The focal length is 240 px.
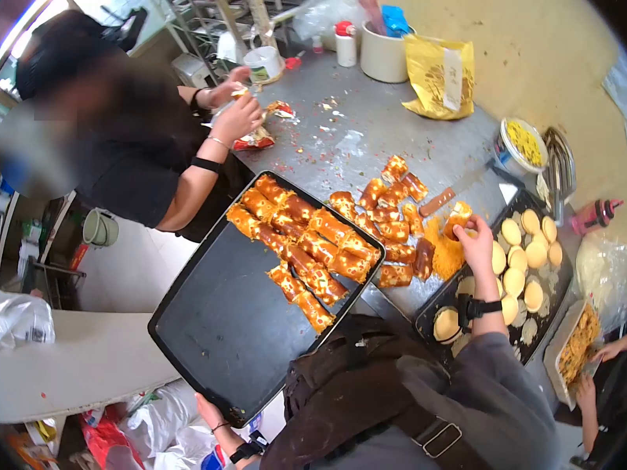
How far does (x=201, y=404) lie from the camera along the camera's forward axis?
425 millimetres

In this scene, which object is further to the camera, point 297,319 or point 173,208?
point 297,319

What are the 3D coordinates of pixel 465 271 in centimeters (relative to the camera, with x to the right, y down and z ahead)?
(38.6, 9.1, 51.8)

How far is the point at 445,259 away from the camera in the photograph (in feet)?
1.721

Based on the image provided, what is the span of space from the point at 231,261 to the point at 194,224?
17.9 cm

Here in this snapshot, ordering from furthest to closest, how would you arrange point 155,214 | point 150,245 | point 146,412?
point 150,245 → point 146,412 → point 155,214

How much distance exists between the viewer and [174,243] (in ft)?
5.434

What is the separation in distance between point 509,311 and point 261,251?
2.298 feet

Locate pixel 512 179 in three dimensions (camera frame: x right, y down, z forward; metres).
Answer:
(0.656, -0.188, 0.577)

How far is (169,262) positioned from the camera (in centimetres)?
165.1

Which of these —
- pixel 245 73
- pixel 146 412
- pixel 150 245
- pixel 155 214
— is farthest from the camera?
pixel 150 245

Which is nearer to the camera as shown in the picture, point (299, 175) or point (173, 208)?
point (173, 208)

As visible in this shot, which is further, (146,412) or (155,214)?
(146,412)

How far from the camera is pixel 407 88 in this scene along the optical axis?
704mm

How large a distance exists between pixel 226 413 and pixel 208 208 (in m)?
0.575

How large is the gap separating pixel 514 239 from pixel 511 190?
0.171m

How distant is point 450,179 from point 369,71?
503 mm

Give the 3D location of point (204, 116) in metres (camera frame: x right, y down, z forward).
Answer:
(-0.315, -0.348, 0.590)

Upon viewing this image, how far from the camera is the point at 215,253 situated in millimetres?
609

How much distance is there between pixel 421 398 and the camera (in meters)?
0.191

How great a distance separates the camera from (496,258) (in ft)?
1.724

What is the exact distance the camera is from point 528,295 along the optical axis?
1.507ft

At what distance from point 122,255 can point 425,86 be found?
2.249 metres
